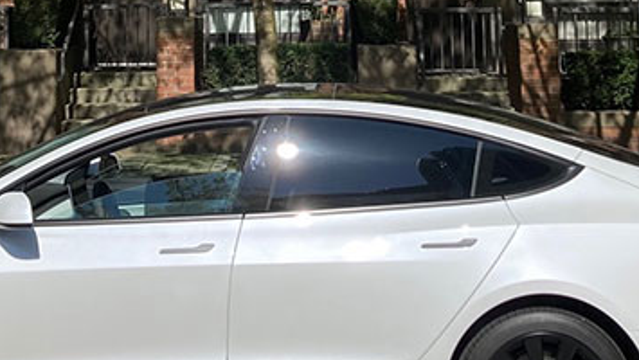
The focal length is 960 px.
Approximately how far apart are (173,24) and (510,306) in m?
10.5

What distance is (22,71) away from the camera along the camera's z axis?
45.1 ft

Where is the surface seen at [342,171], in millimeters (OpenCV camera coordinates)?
(100, -35, 4259)

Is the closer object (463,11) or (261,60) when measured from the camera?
(261,60)

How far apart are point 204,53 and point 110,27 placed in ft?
7.74

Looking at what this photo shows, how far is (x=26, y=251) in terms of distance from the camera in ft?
13.3

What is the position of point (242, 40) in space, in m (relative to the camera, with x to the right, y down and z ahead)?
(-1.30, -2.33, 16.14)

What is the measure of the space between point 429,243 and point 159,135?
1278 millimetres

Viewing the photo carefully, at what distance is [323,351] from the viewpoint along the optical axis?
4.06m

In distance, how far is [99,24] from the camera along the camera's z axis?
52.2ft

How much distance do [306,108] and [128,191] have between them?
888mm

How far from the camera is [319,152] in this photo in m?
4.28

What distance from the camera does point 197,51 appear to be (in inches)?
555

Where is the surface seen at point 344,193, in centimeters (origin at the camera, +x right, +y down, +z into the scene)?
(11, 6, 422)

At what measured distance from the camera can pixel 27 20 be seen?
14.1 m

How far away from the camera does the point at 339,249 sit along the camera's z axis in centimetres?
407

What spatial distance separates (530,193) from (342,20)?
11.5 metres

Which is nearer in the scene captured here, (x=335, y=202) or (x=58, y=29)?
(x=335, y=202)

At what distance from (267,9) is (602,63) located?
6.01 meters

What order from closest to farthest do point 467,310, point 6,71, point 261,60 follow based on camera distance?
point 467,310
point 261,60
point 6,71

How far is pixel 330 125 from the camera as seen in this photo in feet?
14.2

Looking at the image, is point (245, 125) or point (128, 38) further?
point (128, 38)

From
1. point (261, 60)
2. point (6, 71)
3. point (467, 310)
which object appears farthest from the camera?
point (6, 71)
